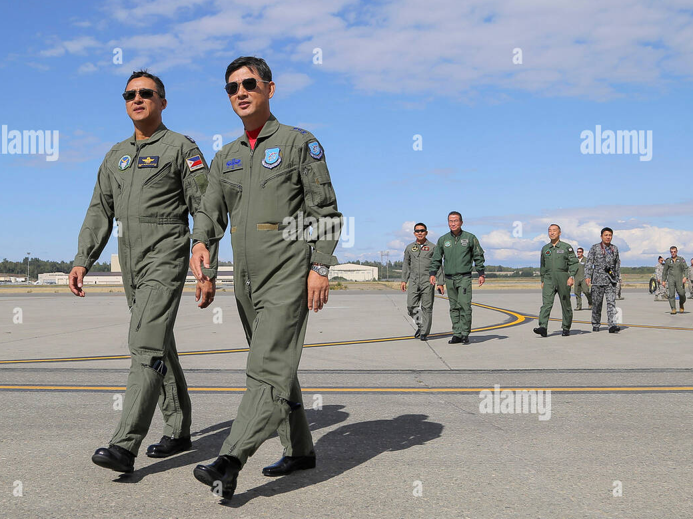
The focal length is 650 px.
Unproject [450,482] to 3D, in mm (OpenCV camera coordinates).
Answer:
(549, 1188, 3454)

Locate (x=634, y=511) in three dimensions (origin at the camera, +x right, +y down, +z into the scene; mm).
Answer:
(1334, 1169, 3050)

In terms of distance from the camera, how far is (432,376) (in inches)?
293

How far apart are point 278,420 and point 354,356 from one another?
5936mm

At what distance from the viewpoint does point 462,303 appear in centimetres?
1087

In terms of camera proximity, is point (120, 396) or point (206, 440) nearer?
point (206, 440)

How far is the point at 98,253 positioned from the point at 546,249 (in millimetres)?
10001

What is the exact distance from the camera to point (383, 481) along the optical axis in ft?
11.5

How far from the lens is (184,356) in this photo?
30.1 ft

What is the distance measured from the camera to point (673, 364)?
8.25 metres

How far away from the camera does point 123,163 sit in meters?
4.02

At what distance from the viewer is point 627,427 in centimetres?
484

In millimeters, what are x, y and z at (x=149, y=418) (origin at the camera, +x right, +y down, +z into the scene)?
(-1102, 893, 3564)

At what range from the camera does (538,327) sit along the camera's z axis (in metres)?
12.1

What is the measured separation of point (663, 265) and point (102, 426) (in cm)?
2241

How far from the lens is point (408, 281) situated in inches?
478

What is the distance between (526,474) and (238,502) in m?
1.61

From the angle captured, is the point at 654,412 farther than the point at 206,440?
Yes

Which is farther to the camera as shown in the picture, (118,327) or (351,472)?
(118,327)

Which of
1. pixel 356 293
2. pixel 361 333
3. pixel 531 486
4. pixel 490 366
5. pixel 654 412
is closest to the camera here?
pixel 531 486

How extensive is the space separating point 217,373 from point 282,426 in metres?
4.02

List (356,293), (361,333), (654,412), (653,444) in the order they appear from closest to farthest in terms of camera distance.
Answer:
(653,444), (654,412), (361,333), (356,293)

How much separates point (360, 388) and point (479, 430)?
2.00 metres
